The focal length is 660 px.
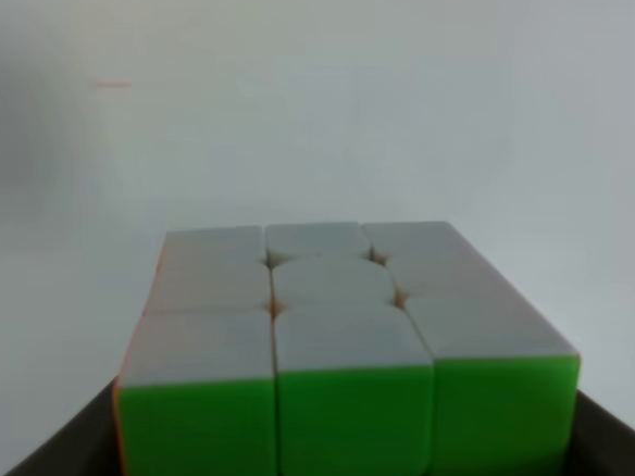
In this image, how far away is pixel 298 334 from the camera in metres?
0.082

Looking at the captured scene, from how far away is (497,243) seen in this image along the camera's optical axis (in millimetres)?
281

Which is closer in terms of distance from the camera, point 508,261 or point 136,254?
point 136,254

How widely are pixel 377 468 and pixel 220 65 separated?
0.192 m

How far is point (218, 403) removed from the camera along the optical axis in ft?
0.240

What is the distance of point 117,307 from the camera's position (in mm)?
242

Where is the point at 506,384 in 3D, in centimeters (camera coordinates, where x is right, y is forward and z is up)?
(2.2, 7.7, -1.7)

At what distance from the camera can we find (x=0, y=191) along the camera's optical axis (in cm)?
22.7

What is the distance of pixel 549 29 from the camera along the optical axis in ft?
0.908

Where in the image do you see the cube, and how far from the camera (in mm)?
(338, 367), 75 mm

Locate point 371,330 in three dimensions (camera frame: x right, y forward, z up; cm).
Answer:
(0.7, 8.3, -1.2)

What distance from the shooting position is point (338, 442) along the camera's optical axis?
7.7 centimetres

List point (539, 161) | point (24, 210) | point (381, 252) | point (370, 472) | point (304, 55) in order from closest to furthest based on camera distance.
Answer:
1. point (370, 472)
2. point (381, 252)
3. point (24, 210)
4. point (304, 55)
5. point (539, 161)

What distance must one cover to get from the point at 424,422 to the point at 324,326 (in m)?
0.017

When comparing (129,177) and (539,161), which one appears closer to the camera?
(129,177)

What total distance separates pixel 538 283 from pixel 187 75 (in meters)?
0.169

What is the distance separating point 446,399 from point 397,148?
0.196m

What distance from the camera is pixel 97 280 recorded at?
0.784 ft
